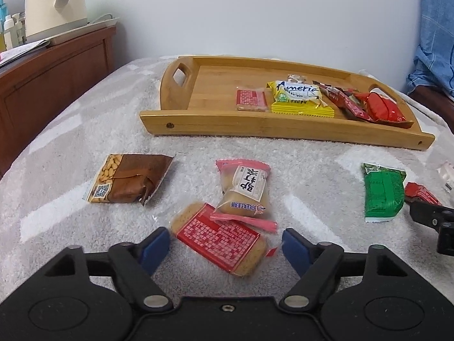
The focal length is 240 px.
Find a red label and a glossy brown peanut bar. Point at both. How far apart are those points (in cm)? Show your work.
Red label: pixel (219, 239), depth ≈ 15.7 cm
Glossy brown peanut bar: pixel (130, 182), depth ≈ 17.9 cm
Offset in the image plane ≈ 8.1 cm
Depth offset = 17.9 - 15.7 = 2.2 cm
Distance = √(offset in the image plane² + depth offset²) = √(8.1² + 2.2²) = 8.4 cm
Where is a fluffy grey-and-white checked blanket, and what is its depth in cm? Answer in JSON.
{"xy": [68, 150], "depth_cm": 24.0}
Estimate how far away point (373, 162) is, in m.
0.233
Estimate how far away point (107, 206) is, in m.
0.178
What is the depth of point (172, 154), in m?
0.225
